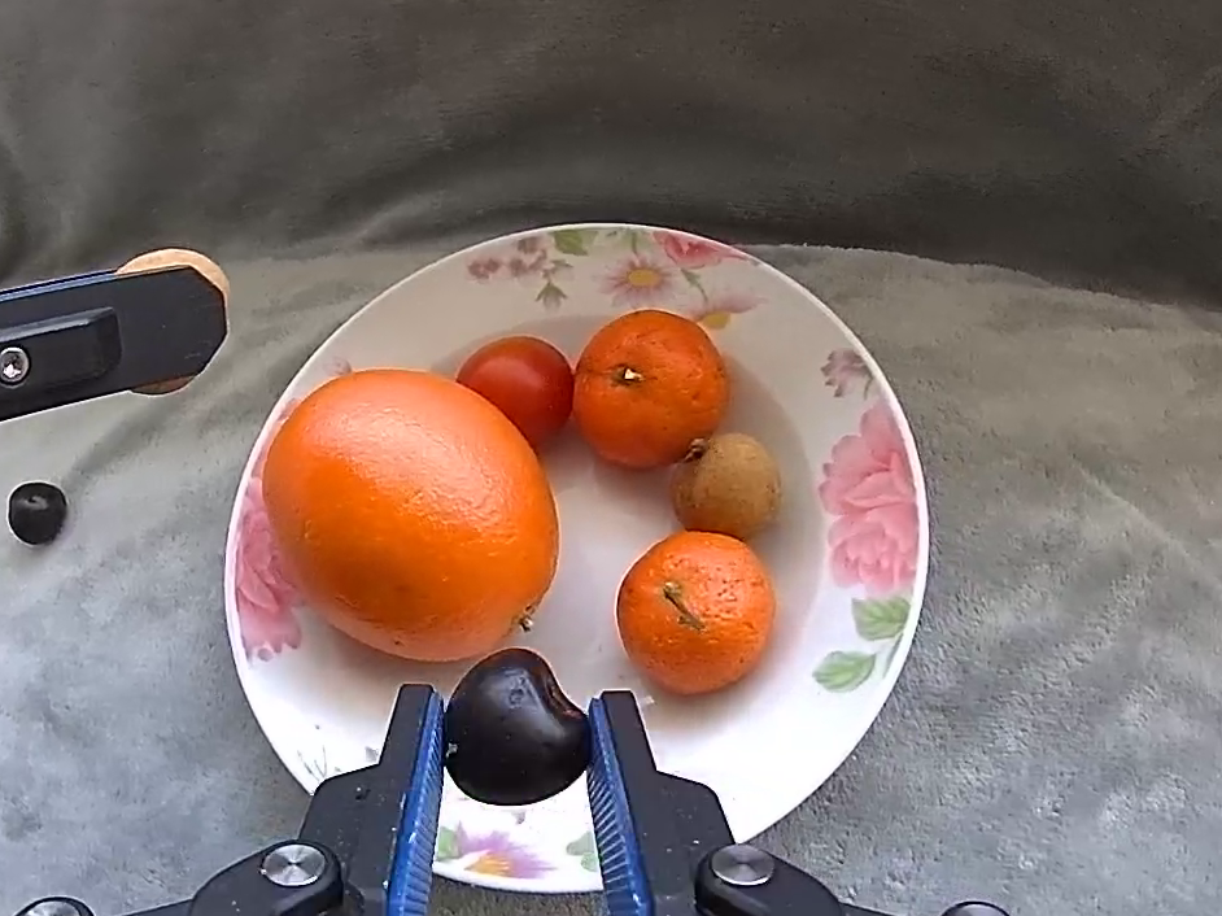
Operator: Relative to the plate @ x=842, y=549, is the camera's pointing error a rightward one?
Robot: No.
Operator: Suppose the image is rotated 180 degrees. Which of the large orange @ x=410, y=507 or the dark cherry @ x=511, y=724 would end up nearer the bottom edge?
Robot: The large orange.
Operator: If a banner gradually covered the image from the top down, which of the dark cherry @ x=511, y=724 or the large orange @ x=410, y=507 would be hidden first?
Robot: The large orange.
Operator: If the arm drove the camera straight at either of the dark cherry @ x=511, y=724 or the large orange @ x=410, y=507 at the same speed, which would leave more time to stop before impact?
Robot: The large orange.
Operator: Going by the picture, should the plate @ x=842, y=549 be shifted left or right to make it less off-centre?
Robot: Left.
